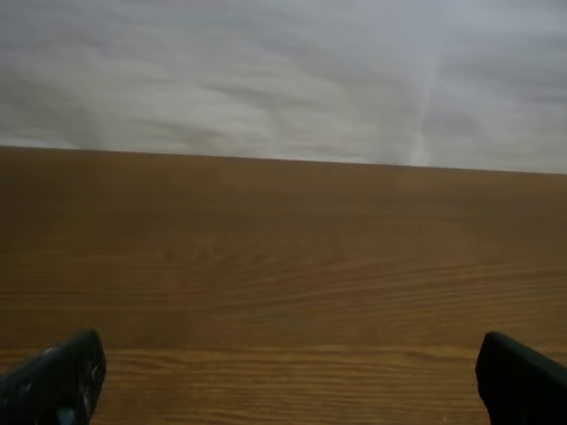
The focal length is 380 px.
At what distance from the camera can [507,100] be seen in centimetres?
61.1

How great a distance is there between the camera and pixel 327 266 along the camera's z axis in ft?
1.341

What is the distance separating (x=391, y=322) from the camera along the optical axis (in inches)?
13.61

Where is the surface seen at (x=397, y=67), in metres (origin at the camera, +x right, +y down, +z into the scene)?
(0.173, -0.220, 0.578)

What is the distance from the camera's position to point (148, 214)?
0.471 metres

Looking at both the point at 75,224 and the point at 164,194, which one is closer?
the point at 75,224

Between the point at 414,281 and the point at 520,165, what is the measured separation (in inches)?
16.85

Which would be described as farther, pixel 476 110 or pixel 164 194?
pixel 476 110

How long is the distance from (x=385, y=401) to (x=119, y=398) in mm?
190

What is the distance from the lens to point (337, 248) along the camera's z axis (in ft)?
1.436

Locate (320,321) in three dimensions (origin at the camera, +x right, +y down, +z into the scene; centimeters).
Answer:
(3.3, 9.7, 34.1)

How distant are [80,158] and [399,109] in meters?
0.504

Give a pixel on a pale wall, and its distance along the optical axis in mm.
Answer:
(298, 71), 575 mm

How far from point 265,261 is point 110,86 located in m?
0.374

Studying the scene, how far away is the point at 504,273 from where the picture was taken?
16.56 inches

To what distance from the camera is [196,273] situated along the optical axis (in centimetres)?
38.4

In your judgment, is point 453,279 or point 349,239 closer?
point 453,279

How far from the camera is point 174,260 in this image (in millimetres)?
400
